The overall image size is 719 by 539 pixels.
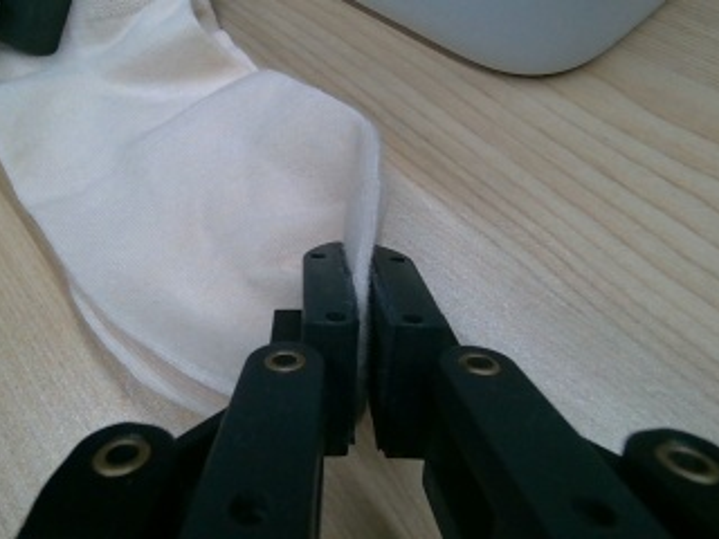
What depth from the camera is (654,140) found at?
140 mm

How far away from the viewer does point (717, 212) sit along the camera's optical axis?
0.420 feet

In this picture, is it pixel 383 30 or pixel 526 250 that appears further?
pixel 383 30

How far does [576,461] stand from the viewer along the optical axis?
0.054m

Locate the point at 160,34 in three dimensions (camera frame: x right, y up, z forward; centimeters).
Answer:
(-6.3, 7.4, 14.8)

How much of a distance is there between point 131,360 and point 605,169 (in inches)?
5.00

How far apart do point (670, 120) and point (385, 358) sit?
4.74 inches

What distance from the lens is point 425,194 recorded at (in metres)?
0.133

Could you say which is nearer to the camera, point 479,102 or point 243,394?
point 243,394

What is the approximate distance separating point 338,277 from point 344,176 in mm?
34

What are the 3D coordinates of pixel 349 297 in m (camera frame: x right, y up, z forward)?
(-0.002, -0.005, 0.081)

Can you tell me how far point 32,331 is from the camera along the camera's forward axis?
4.53 inches

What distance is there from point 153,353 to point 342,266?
0.042 meters

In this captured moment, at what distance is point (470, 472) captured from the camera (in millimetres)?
64

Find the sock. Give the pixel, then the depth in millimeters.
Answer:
[201,189], 116 millimeters

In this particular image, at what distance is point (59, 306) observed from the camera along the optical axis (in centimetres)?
11.5

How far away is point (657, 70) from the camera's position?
6.06 inches

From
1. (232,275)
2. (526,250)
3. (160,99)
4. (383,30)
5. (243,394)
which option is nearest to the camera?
(243,394)
